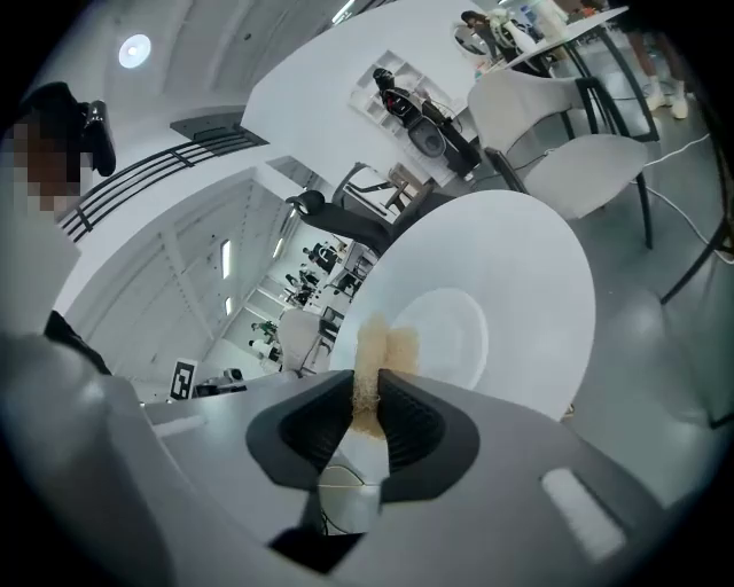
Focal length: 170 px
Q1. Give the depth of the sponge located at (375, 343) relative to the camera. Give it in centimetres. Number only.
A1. 11.7

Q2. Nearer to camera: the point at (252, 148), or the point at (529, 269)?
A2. point at (529, 269)

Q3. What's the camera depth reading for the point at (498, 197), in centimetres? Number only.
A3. 20.9

